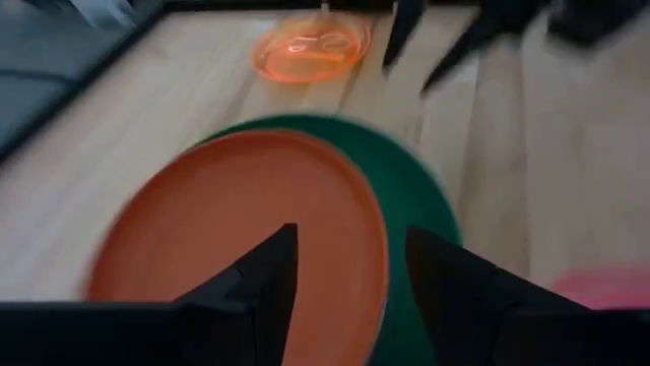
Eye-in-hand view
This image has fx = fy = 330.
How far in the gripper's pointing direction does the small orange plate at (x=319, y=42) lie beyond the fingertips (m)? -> About 0.375 m.
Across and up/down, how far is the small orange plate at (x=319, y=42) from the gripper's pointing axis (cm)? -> Left by 2.2 cm, up by 8.7 cm.
